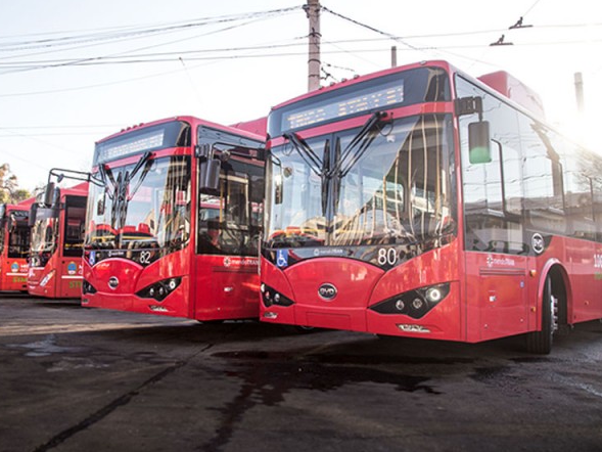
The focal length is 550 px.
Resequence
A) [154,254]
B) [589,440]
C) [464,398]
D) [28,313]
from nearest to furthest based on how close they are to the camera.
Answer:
[589,440], [464,398], [154,254], [28,313]

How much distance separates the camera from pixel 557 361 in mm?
6958

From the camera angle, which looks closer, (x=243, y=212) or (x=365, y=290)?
(x=365, y=290)

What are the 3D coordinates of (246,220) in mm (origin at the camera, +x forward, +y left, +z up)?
(8940, 882, 92)

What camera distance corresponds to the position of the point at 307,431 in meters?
3.79

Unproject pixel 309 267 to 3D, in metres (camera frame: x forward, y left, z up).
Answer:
(6.60, -0.10, -0.50)

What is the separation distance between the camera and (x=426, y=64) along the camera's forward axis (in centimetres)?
595

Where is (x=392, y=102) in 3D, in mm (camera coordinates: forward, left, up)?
(6110, -1022, 1368)

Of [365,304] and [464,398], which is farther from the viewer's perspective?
[365,304]

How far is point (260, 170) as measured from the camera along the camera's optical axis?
30.6ft

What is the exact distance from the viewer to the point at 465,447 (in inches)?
139

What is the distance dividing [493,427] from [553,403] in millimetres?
1118

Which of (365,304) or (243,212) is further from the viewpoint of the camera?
(243,212)

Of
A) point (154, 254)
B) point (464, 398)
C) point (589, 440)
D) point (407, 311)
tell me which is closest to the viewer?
point (589, 440)

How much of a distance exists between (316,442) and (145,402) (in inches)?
64.3

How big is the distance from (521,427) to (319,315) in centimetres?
286

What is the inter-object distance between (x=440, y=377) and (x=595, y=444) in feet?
7.24

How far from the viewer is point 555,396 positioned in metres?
5.04

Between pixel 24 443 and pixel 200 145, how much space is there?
5.26m

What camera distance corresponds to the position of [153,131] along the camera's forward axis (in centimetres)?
855

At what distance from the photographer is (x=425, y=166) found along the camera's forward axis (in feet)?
18.8

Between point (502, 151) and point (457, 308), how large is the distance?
2.15m

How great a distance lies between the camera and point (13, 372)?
548cm
